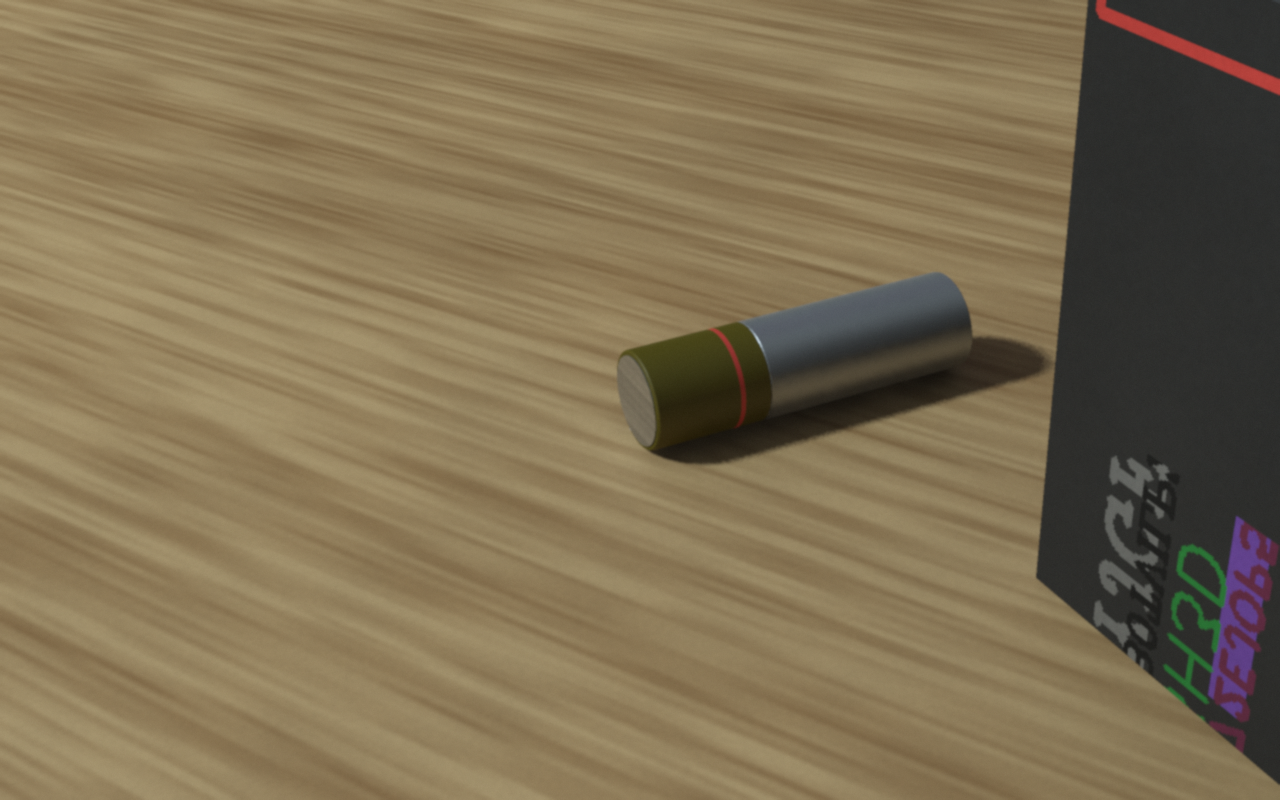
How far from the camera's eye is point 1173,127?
0.561 ft

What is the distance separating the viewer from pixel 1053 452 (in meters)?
0.20

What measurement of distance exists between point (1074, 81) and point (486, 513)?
0.18 meters

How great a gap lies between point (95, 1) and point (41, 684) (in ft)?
0.88

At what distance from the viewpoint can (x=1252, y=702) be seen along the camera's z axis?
18.3 cm

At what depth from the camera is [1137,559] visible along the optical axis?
194 mm

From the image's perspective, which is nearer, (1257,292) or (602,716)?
(1257,292)

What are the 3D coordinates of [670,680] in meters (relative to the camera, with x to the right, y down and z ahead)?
(0.003, 0.032, 0.202)

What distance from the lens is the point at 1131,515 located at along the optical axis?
193mm

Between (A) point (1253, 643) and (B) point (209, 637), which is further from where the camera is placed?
(B) point (209, 637)

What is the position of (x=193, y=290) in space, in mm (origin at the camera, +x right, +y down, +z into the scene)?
(-74, -18, 293)

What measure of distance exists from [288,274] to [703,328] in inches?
2.88

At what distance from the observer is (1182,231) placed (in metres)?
0.17

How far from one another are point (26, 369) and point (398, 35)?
156mm

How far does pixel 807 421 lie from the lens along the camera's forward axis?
0.25 metres

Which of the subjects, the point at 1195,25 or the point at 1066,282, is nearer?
the point at 1195,25

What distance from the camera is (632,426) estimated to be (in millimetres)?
246

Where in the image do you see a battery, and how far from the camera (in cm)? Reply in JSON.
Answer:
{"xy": [792, 359], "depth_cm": 24.2}
